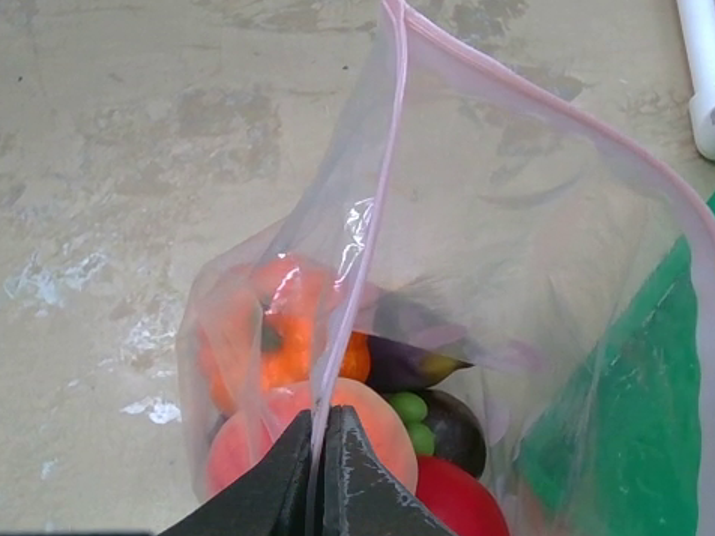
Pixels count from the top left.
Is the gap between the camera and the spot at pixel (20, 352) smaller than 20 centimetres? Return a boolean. false
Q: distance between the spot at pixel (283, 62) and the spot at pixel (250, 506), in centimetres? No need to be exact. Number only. 45
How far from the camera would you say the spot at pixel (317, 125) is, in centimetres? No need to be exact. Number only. 47
